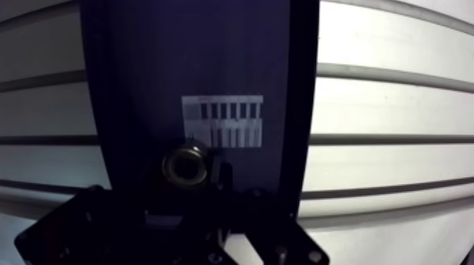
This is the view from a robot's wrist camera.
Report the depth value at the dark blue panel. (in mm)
152 mm
